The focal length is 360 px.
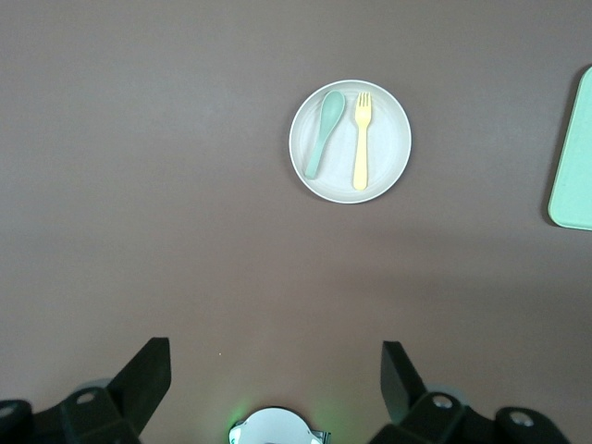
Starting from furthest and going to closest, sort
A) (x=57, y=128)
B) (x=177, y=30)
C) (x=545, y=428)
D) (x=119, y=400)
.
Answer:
(x=57, y=128)
(x=177, y=30)
(x=119, y=400)
(x=545, y=428)

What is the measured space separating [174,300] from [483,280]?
568 mm

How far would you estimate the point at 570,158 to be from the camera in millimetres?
585

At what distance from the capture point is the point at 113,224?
0.661 metres

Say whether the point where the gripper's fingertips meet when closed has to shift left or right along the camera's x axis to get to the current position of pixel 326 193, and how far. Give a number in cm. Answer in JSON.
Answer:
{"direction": "right", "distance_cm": 5.7}

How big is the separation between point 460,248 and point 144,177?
0.575 metres

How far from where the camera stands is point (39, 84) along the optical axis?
0.626 meters

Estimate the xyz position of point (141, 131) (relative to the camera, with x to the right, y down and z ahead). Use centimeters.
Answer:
(-27.8, -16.6, 62.9)

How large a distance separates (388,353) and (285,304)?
1.769 ft

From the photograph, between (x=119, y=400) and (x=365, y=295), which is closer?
(x=119, y=400)

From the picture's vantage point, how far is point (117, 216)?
658mm

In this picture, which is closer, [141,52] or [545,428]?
[545,428]

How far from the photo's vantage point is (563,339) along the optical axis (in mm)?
643

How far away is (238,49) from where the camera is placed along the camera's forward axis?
0.596m

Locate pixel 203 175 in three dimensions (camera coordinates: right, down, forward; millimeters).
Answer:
(-170, -90, 635)

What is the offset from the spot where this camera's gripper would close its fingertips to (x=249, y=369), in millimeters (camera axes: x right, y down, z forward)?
(-86, 216, 529)

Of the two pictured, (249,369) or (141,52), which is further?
(249,369)

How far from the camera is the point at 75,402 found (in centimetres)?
10.4

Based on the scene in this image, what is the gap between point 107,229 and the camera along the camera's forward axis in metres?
0.663

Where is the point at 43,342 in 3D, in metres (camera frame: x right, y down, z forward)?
(-0.513, 0.234, 0.712)

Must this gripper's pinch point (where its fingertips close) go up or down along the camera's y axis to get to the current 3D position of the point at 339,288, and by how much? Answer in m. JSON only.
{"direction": "down", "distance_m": 0.051}

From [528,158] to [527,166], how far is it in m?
0.012

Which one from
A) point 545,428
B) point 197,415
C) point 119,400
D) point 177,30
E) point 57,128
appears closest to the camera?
point 545,428

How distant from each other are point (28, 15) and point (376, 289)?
76.5 centimetres

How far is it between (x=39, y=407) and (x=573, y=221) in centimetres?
108.3

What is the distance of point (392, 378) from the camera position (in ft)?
0.432

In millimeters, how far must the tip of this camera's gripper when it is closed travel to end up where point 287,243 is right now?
484
